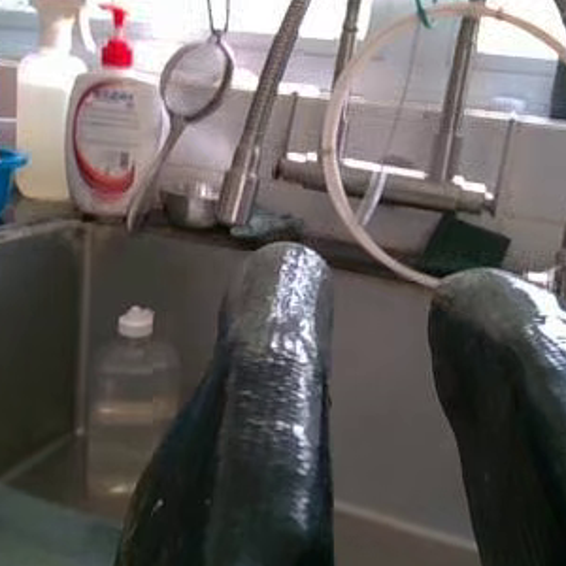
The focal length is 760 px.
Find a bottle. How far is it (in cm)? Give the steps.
Position in the image: (116, 116)
Endpoints: (109, 215), (125, 38)
Size in pixels = sqrt((125 - 109)^2 + (215 - 38)^2) = 178 px
Actual size: about 15.8 cm
Distance from the camera = focal length * actual size / size in pixels = 760 * 15.8 / 178 = 67.5 cm
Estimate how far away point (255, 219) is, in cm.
65.4
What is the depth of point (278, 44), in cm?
46.7
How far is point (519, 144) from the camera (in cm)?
59.2
